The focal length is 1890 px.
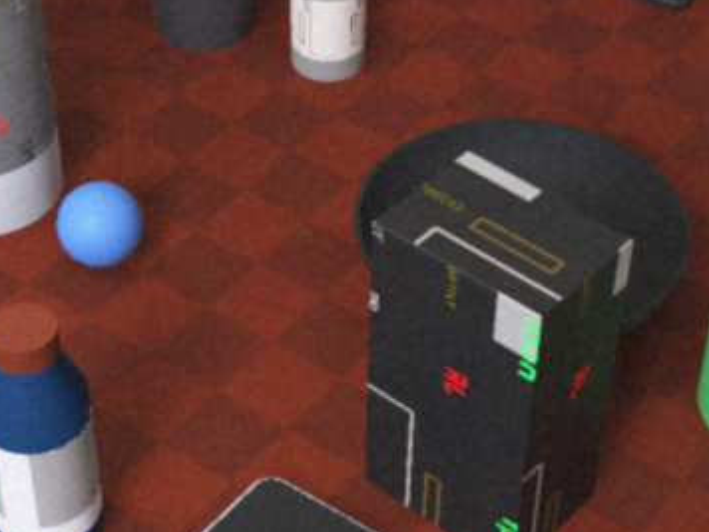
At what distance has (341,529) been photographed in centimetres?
87.1

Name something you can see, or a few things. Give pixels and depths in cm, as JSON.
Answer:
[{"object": "bottle", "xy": [36, 441], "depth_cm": 80.6}]

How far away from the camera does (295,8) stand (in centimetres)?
111.8

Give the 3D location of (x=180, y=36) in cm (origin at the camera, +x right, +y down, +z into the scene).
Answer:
(-10.6, -13.9, 115.5)

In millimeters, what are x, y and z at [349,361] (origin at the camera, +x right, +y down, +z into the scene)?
(-3, 49, 964)

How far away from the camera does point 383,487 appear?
896 millimetres

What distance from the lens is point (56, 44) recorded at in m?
1.162

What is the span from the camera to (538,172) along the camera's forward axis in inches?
41.20

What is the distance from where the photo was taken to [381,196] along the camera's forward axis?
101.1cm

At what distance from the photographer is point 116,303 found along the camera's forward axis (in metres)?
0.993

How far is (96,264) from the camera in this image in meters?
0.997
